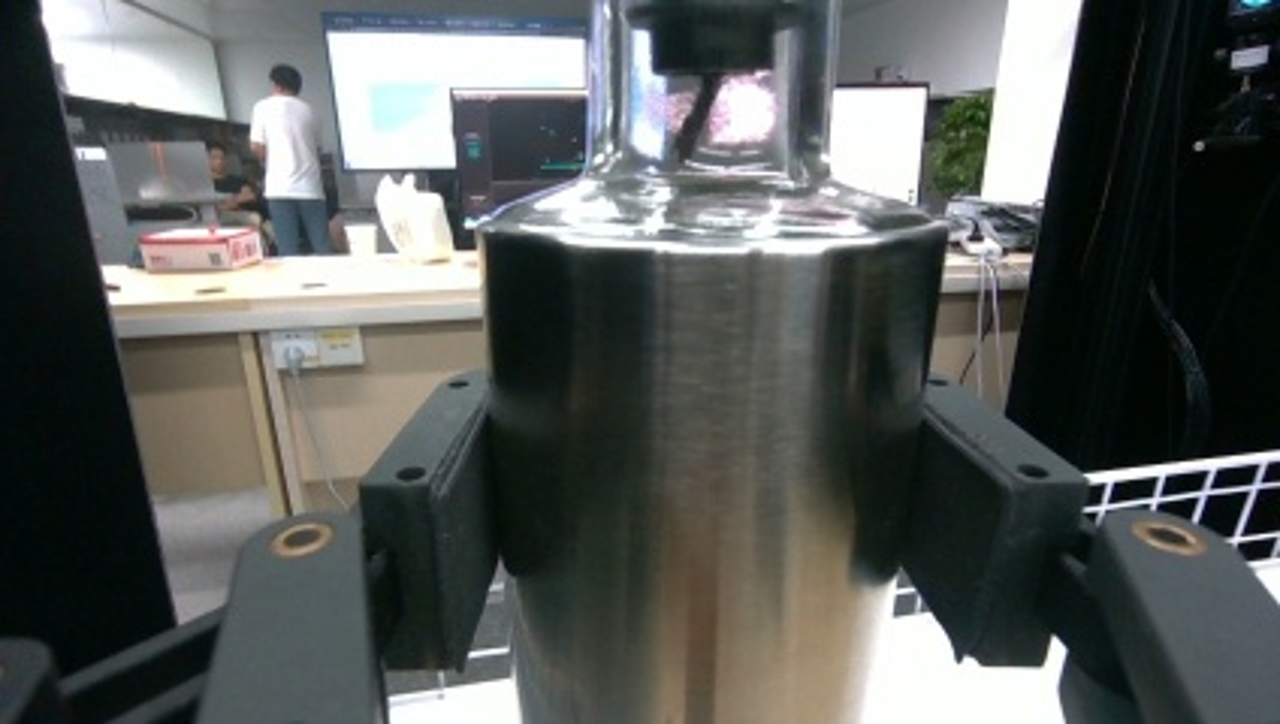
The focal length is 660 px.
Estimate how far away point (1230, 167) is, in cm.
103.9
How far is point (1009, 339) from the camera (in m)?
1.613
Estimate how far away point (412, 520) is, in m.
0.069
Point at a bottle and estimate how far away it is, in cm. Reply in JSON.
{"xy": [713, 285], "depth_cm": 6.1}
